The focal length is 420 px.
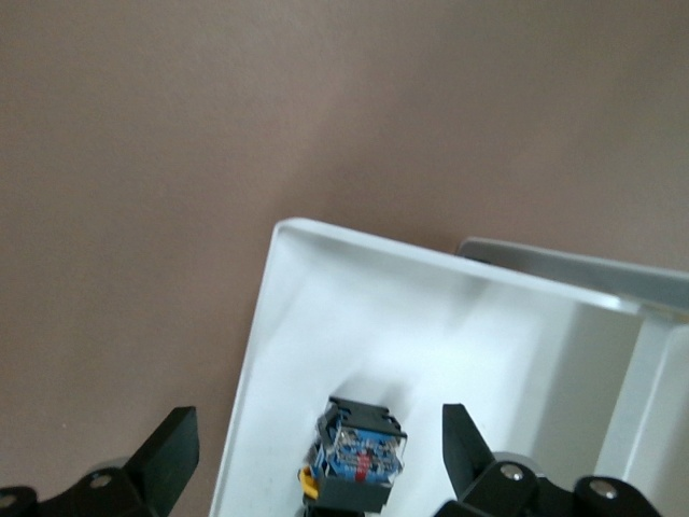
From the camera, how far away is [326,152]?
0.860 ft

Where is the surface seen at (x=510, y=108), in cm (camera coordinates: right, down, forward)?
(11.2, -10.4, 28.4)

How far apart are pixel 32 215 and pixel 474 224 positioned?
273 millimetres

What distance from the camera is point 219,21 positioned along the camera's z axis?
23.7 centimetres

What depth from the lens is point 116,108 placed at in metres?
0.233

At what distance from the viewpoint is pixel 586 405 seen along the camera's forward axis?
210mm

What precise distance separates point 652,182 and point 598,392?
20.3cm

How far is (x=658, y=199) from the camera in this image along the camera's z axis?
323 mm

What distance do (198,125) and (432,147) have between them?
14.8 centimetres

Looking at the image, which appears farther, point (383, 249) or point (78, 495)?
point (383, 249)

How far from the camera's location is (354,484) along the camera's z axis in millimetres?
181

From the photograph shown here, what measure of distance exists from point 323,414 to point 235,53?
0.206 m

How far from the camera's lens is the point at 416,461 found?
8.50 inches

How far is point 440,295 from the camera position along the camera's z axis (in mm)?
201

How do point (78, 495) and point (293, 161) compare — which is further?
point (293, 161)

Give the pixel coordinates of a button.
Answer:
[362,451]

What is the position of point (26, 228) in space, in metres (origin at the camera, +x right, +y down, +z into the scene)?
(-0.181, -0.018, 0.233)

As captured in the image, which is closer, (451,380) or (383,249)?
(383,249)
